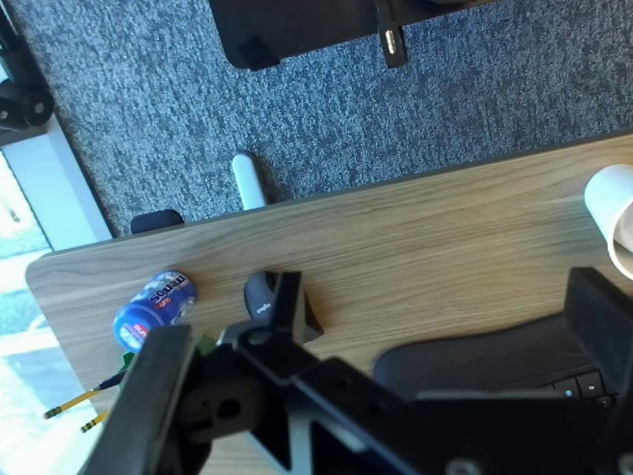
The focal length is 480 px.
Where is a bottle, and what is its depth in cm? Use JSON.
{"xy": [161, 304], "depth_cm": 52.5}
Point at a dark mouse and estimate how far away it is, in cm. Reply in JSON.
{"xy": [260, 284], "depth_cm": 55.5}
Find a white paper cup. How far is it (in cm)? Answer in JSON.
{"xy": [621, 182], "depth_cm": 42.1}
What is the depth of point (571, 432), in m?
0.087
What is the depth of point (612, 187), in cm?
42.7
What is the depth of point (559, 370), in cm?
52.8
